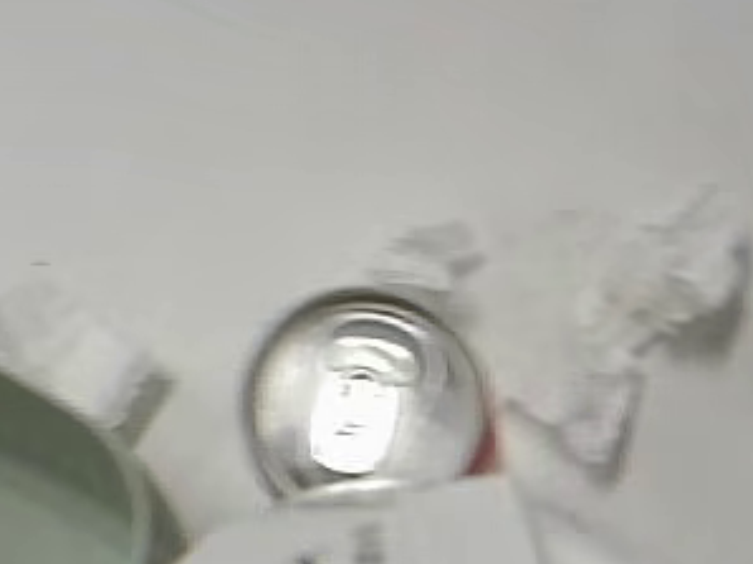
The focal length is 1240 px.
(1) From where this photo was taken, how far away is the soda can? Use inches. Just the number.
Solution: 10.7
